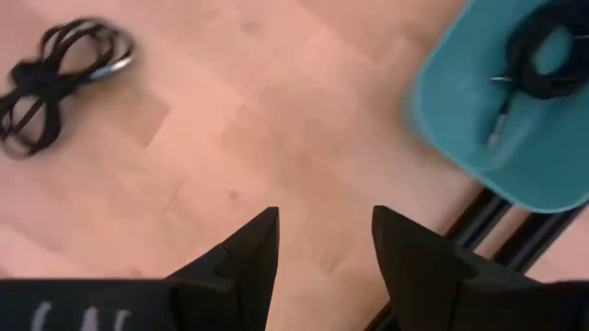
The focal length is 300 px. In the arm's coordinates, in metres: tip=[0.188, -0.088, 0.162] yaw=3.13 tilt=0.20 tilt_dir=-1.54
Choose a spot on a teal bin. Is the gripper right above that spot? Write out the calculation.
Teal bin: at (532, 168)
Going straight down, the gripper lands at: (309, 157)
Gap right in the image ≈ 0.182 m
Gap up in the image ≈ -0.004 m
Image right, in the arm's axes = (cos(yaw), sin(yaw)) = (cos(3.13), sin(3.13)) = (-1.000, 0.012)
Image up, in the arm's axes = (-sin(yaw), cos(yaw)) = (-0.012, -1.000)
Move = gap right × image right + gap up × image up = 0.182 × (-1.000, 0.012) + (-0.004) × (-0.012, -1.000) = (-0.182, 0.006) m
Target = tip + move = (0.188, -0.088) + (-0.182, 0.006) = (0.006, -0.082) m
Distance to move = √((-0.182)² + 0.006²) = 0.182 m
Lined up (within 0.02 m)? 0.182 ≥ 0.02, so no
